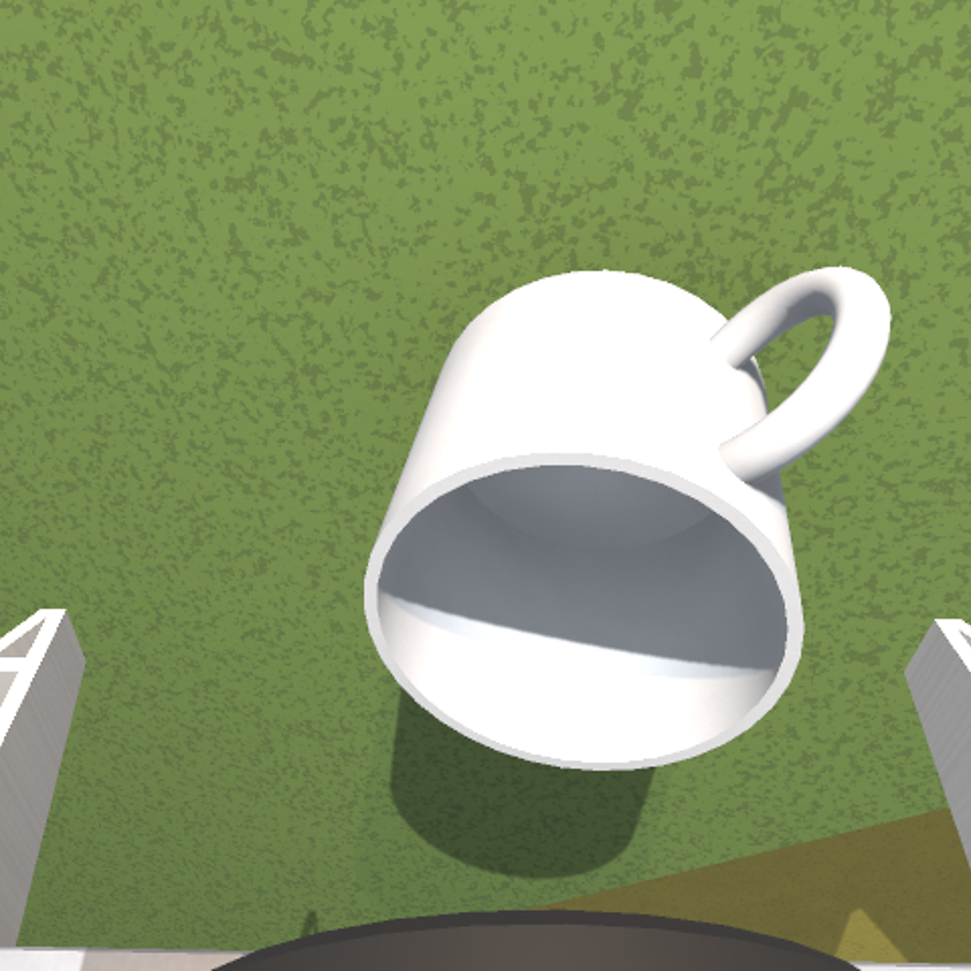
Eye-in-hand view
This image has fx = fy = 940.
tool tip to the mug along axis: 4.5 inches
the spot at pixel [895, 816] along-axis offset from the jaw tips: 3.6 inches
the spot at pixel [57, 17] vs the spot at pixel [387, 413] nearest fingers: the spot at pixel [387, 413]
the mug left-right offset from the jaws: 1.9 inches right
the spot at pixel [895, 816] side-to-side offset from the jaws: 6.3 inches right
